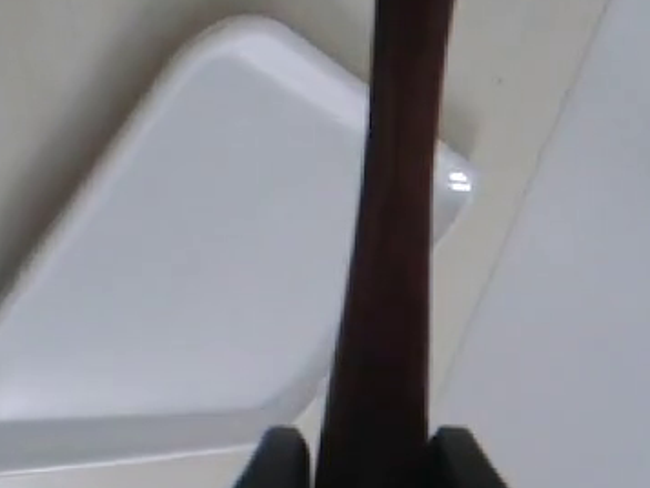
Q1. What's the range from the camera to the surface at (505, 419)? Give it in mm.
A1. 673 millimetres.

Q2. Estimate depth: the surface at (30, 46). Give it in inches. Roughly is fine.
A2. 9 inches.

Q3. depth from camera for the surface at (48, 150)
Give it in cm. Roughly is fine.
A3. 27 centimetres.

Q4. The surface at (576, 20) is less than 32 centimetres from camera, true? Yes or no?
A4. No.

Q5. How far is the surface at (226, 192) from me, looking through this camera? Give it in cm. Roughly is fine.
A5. 34 centimetres.

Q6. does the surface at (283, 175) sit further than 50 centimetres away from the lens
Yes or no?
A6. No.

